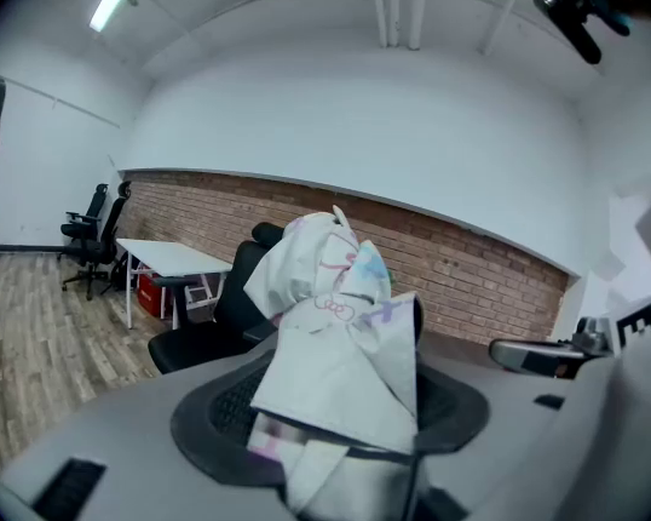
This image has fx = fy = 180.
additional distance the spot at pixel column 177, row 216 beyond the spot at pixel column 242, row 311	19.9in.
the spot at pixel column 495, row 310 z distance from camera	36.3in.
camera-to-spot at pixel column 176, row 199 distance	60.1in.
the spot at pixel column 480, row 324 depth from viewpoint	37.1in.
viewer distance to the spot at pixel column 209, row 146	49.0in.
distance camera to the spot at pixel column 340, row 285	3.9in.
